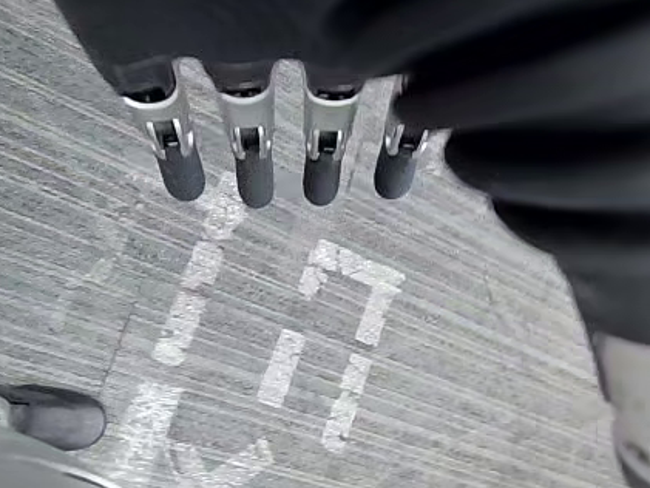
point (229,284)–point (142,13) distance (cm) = 58.6
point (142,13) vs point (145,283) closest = point (142,13)
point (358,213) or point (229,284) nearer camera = point (229,284)
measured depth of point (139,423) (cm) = 57.3
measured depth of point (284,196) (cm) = 70.6
